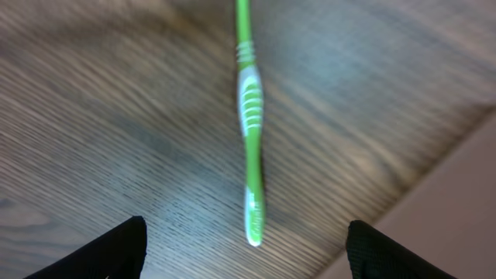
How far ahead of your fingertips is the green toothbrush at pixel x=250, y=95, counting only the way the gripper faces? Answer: 65 millimeters
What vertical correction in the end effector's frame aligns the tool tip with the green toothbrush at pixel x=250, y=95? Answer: up: 33 millimeters
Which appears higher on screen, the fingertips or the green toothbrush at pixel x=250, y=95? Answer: the green toothbrush at pixel x=250, y=95
